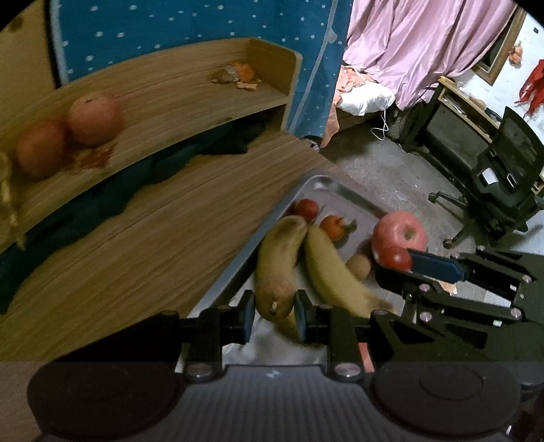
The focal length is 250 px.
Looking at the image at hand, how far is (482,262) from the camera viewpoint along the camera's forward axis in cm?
13.0

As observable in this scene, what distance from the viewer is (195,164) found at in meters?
0.317

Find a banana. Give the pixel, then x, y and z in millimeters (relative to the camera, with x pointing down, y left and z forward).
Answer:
(277, 263), at (24, -3, 224)

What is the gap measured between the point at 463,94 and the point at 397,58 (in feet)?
1.971

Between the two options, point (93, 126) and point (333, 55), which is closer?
point (93, 126)

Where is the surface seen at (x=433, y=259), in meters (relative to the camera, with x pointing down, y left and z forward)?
(0.018, -0.119, 0.160)

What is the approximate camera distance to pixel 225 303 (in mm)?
225

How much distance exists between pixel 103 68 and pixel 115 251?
227 millimetres

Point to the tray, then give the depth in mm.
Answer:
(343,193), 324 mm

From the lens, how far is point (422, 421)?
3.5cm

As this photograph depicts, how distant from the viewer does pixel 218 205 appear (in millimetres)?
287

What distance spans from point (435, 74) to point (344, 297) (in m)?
2.007

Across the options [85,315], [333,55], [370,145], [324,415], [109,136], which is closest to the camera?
[324,415]

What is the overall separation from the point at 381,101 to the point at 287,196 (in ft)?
5.411

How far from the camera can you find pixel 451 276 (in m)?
0.148

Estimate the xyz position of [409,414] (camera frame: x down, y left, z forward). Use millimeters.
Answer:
(38, -29, 38)

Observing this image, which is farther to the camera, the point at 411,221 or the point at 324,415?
the point at 411,221

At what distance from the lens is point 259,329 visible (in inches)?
8.66

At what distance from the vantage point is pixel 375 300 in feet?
0.727
